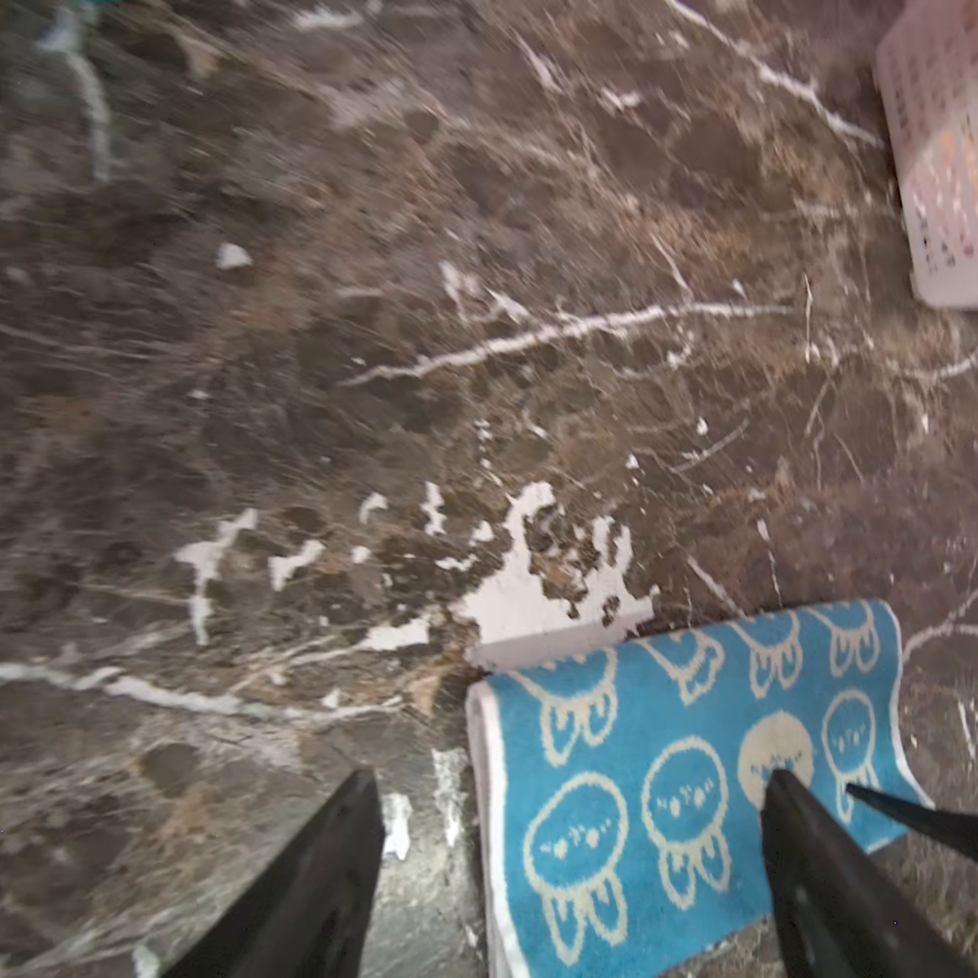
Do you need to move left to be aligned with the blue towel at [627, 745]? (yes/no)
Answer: No
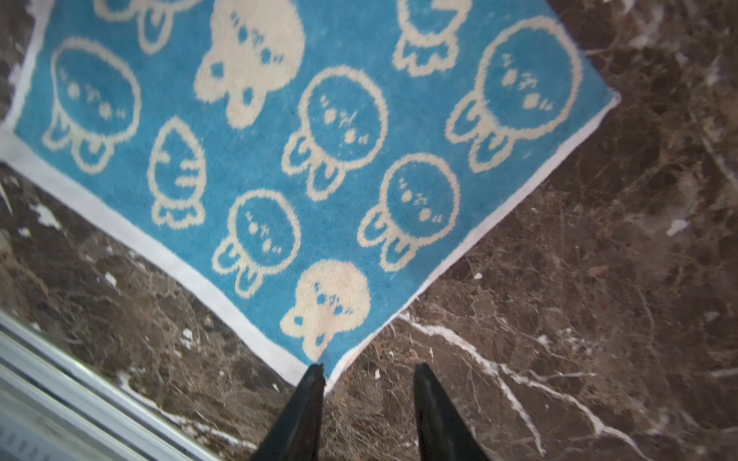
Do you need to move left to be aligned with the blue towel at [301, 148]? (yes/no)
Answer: Yes
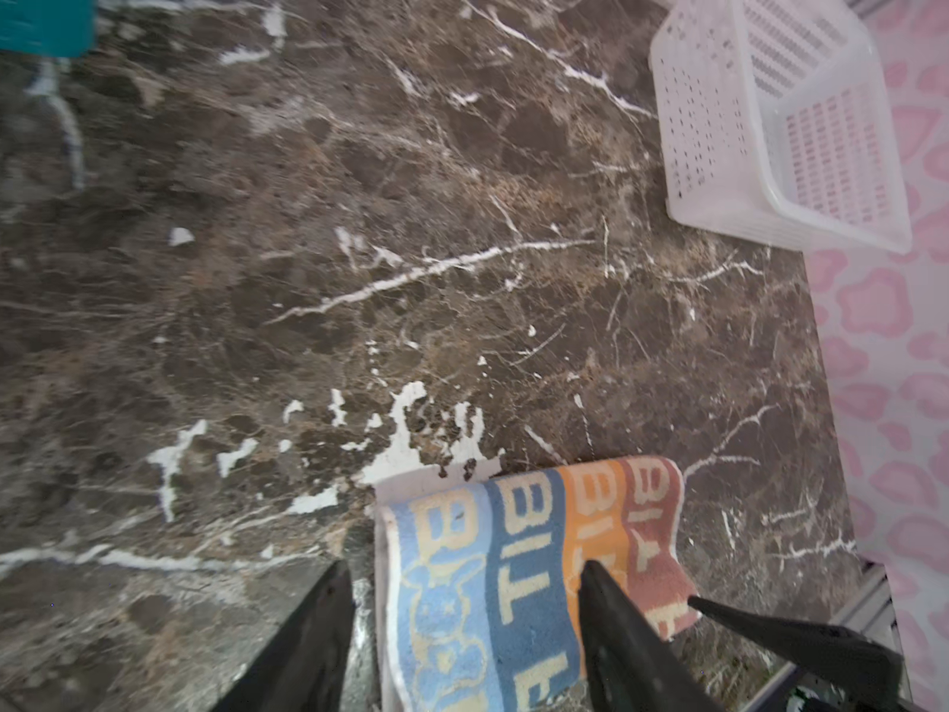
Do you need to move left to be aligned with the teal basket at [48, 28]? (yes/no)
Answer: Yes
